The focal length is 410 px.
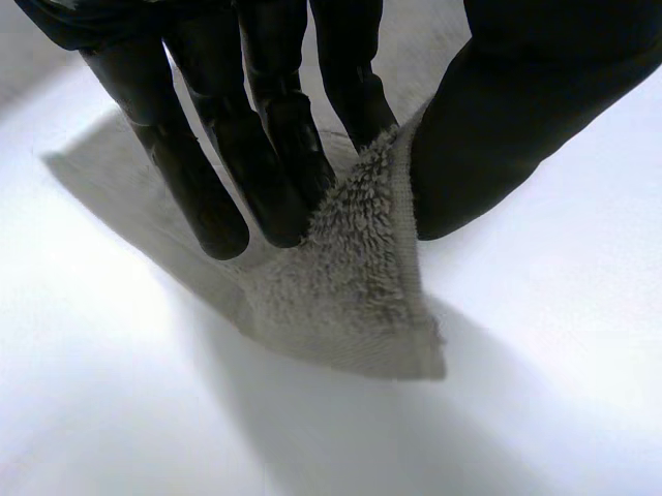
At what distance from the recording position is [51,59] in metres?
0.551

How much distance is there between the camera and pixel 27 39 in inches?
20.76

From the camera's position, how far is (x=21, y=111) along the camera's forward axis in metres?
0.496

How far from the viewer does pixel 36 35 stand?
53.1 centimetres

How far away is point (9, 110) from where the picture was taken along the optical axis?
0.537 metres
